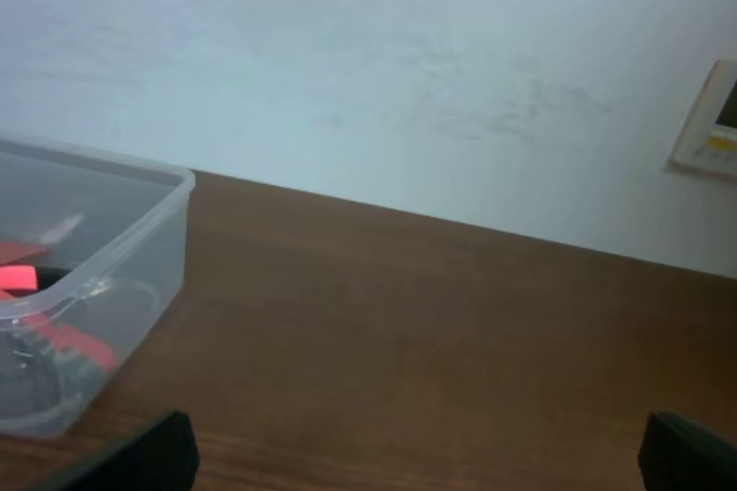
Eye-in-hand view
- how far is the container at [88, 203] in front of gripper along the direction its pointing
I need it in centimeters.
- Approximately 27.2 centimeters
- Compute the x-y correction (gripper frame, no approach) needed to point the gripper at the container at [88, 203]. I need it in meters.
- Left by 0.253 meters and down by 0.038 meters
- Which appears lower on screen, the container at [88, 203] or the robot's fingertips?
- The robot's fingertips
